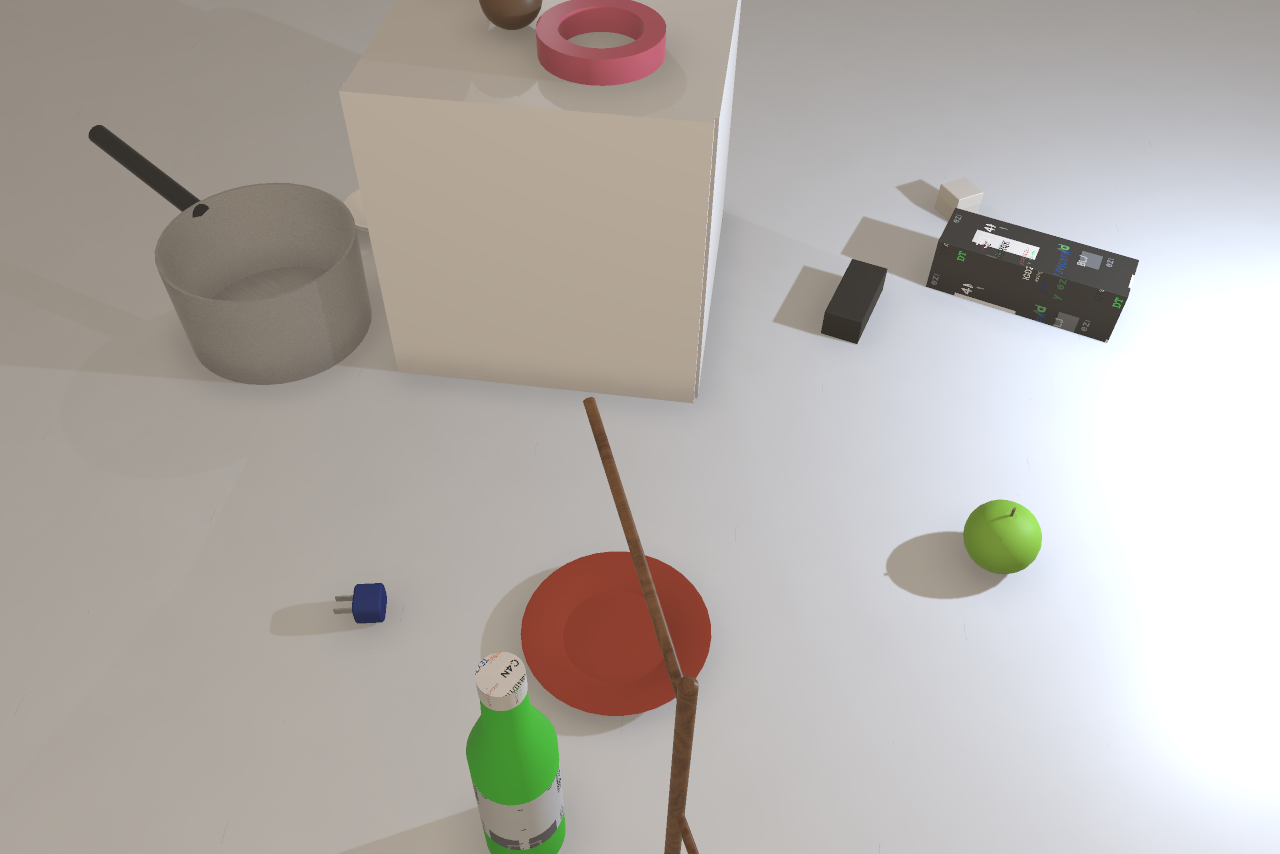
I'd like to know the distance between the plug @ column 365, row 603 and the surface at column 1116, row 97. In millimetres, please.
About 1275 mm
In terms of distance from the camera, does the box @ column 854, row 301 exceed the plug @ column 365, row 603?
Yes
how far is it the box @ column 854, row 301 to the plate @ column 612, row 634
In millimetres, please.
About 482 mm
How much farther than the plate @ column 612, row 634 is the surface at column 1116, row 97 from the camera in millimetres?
About 620 mm
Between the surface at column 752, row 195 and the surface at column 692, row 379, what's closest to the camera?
The surface at column 692, row 379
